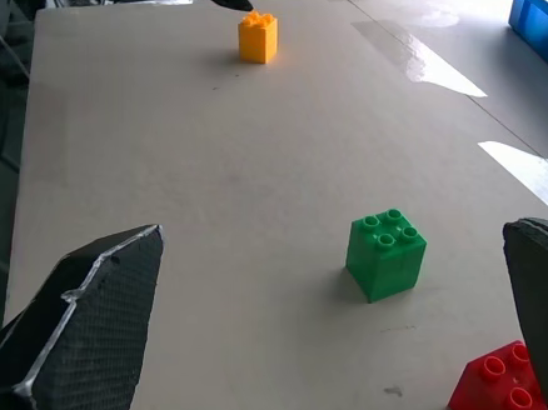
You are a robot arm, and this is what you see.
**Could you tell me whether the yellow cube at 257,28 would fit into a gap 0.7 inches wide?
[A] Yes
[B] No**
B

